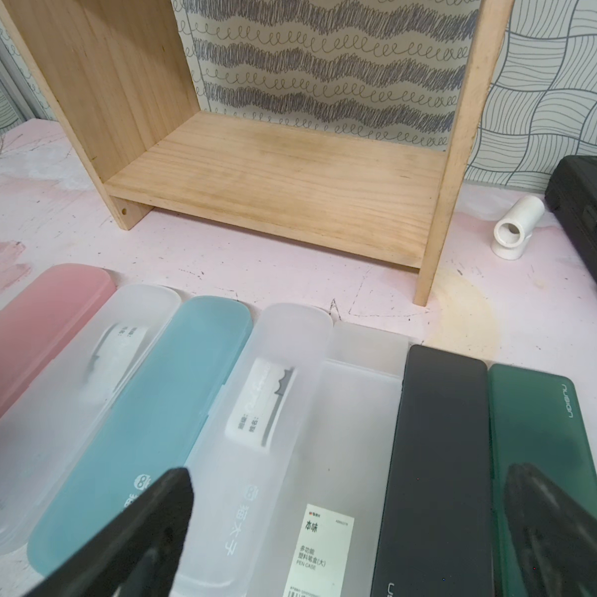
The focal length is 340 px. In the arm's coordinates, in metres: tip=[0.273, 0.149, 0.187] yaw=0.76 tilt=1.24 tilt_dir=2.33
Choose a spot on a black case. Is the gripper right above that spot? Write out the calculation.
Black case: at (434, 550)
Spot straight below the gripper: (341, 570)
Offset right in the picture ≈ 0.057 m
Offset up in the picture ≈ 0.009 m
Picture right, in the arm's axes = (cos(yaw), sin(yaw)) = (cos(0.76), sin(0.76)) = (0.725, 0.689)
Picture up, in the arm's axes = (-sin(yaw), cos(yaw)) = (-0.689, 0.725)
Move = offset right × picture right + offset up × picture up = 0.057 × (0.725, 0.689) + 0.009 × (-0.689, 0.725) = (0.035, 0.046) m
New position = tip + move = (0.273, 0.149) + (0.035, 0.046) = (0.308, 0.195) m
Length of the move = √(0.035² + 0.046²) = 0.058 m
Lined up (within 0.02 m)? 0.058 ≥ 0.02, so no
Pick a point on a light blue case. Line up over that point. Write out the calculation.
Light blue case: at (146, 438)
Spot straight below the gripper: (341, 570)
Offset right in the picture ≈ -0.153 m
Offset up in the picture ≈ 0.075 m
Picture right, in the arm's axes = (cos(yaw), sin(yaw)) = (cos(0.76), sin(0.76)) = (0.725, 0.689)
Picture up, in the arm's axes = (-sin(yaw), cos(yaw)) = (-0.689, 0.725)
Move = offset right × picture right + offset up × picture up = -0.153 × (0.725, 0.689) + 0.075 × (-0.689, 0.725) = (-0.163, -0.051) m
New position = tip + move = (0.273, 0.149) + (-0.163, -0.051) = (0.110, 0.098) m
Length of the move = √((-0.163)² + (-0.051)²) = 0.171 m
Lined up to begin with (within 0.02 m)? 0.171 ≥ 0.02, so no
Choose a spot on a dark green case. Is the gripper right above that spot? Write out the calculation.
Dark green case: at (537, 424)
Spot straight below the gripper: (341, 570)
Offset right in the picture ≈ 0.150 m
Offset up in the picture ≈ 0.085 m
Picture right, in the arm's axes = (cos(yaw), sin(yaw)) = (cos(0.76), sin(0.76)) = (0.725, 0.689)
Picture up, in the arm's axes = (-sin(yaw), cos(yaw)) = (-0.689, 0.725)
Move = offset right × picture right + offset up × picture up = 0.150 × (0.725, 0.689) + 0.085 × (-0.689, 0.725) = (0.050, 0.165) m
New position = tip + move = (0.273, 0.149) + (0.050, 0.165) = (0.323, 0.314) m
Length of the move = √(0.050² + 0.165²) = 0.172 m
Lined up (within 0.02 m)? 0.172 ≥ 0.02, so no
